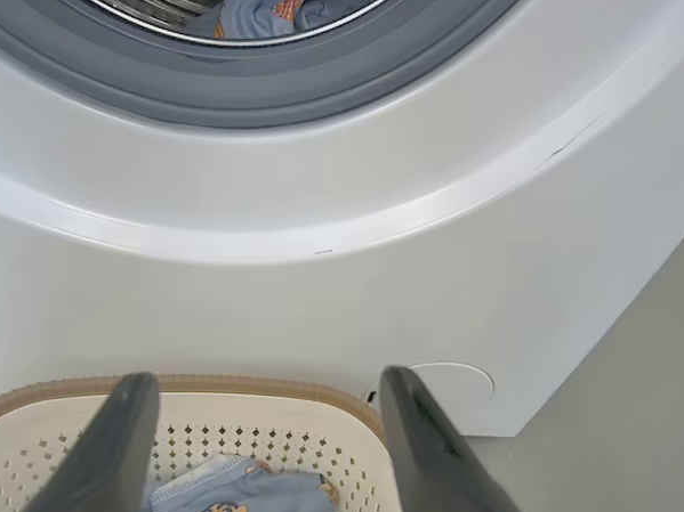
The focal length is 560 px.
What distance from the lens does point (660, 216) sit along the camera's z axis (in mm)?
336

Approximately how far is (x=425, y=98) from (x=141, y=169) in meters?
0.152

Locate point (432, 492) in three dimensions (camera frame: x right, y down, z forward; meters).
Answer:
(0.012, 0.032, 0.075)

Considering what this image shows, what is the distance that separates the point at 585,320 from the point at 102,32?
0.350 m

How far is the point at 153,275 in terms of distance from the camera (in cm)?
32.8

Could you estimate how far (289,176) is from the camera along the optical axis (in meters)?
0.311

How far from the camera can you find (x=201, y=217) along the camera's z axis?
322mm

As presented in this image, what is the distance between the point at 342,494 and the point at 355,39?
1.004 ft

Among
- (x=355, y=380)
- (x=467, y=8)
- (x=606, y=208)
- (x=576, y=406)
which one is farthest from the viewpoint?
(x=576, y=406)

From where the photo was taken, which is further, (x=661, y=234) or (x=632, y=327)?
(x=632, y=327)

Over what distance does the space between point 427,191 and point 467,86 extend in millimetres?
61

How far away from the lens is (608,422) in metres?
0.577

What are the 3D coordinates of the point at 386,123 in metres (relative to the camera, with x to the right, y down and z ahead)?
(0.022, -0.067, 0.295)

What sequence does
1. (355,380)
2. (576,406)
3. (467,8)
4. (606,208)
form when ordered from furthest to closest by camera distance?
1. (576,406)
2. (355,380)
3. (606,208)
4. (467,8)

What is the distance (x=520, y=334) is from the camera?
40.8cm

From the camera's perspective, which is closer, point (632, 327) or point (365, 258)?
point (365, 258)

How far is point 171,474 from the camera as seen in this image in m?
0.406

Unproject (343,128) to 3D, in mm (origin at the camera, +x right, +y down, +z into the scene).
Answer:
(0, -65, 294)

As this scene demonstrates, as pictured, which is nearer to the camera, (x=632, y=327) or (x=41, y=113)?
(x=41, y=113)

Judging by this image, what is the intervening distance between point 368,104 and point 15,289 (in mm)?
234

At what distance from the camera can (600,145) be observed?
0.972 ft

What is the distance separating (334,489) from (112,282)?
21.8 cm

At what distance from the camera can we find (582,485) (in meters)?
0.519
